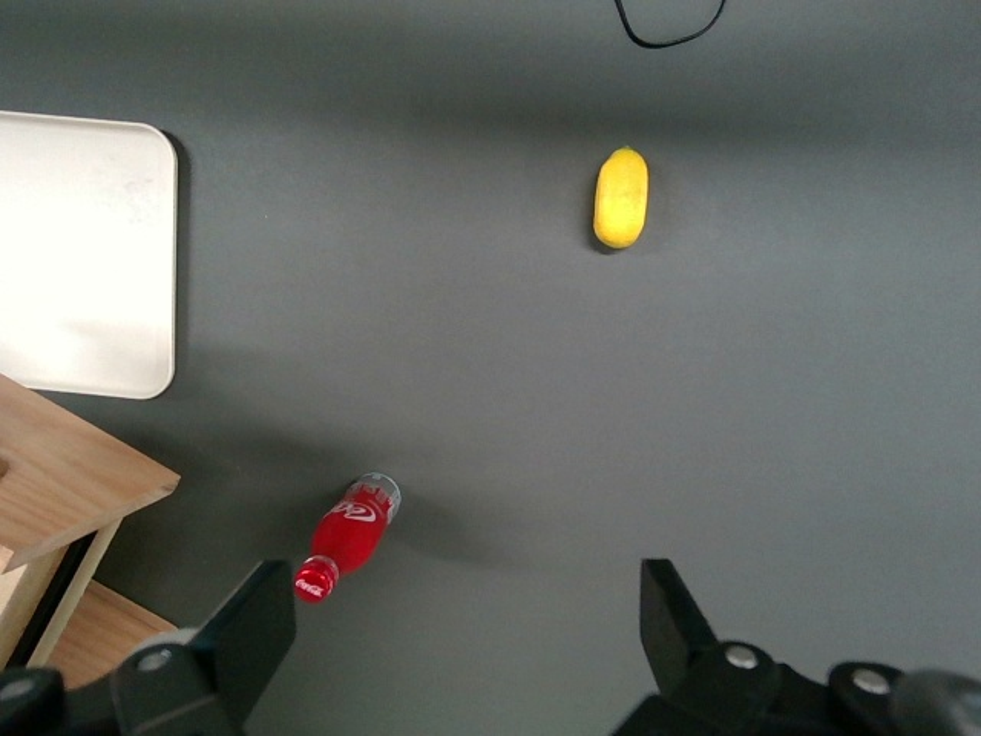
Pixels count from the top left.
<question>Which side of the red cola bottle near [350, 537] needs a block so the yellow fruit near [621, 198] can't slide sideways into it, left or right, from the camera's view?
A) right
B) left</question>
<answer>A)</answer>
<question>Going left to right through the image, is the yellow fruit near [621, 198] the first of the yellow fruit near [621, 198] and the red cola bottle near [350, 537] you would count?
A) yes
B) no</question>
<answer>B)</answer>
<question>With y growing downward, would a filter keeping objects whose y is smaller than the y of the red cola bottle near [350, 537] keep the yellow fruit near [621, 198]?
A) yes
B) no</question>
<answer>A)</answer>
